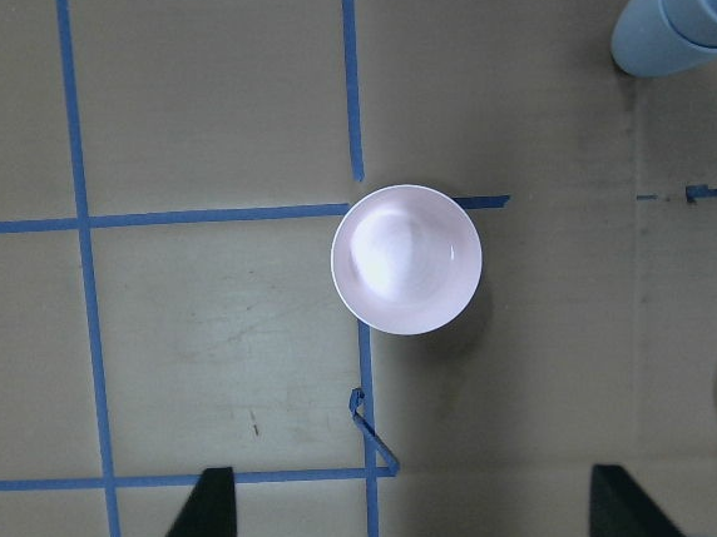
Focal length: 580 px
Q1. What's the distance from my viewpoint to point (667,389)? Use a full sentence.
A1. Point (667,389) appears at a camera distance of 505mm.

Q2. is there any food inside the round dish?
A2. no, it's empty

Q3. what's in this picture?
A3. a pale pink bowl sits on a brownish-grey surface marked with lines of blue tape, with a light blue object in the top right corner and dark gripper tips at the bottom edge.

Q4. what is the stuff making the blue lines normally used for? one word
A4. marking

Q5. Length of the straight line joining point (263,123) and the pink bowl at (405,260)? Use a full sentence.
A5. A straight line from point (263,123) to the pink bowl at (405,260) would be 167mm long.

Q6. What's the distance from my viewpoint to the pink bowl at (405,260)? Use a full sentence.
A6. The pink bowl at (405,260) appears at a camera distance of 497mm.

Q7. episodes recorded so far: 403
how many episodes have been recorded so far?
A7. 403 episodes

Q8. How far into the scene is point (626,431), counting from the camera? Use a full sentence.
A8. From the viewpoint of this photo, point (626,431) is 512mm away.

